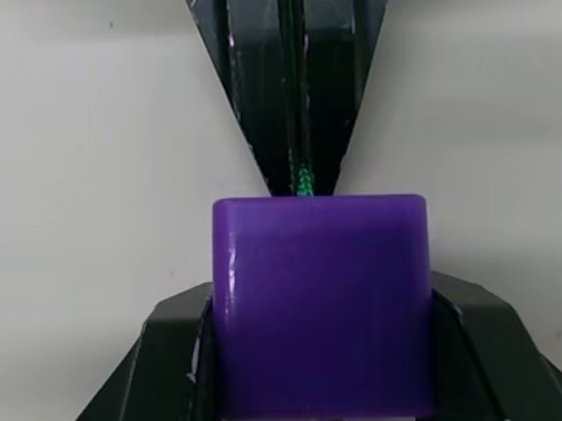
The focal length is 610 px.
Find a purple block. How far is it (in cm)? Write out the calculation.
Position in the image: (320, 278)
Edge pixels: (319, 198), (325, 418)
Size in pixels = sqrt((325 - 319)**2 + (418 - 198)**2) = 220 px
Actual size ~ 2.8 cm
Depth = focal length * actual size / size in pixels = 610 * 2.8 / 220 = 7.8 cm
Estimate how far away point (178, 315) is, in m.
0.079
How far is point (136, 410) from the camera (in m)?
0.065
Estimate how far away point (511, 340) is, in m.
0.071
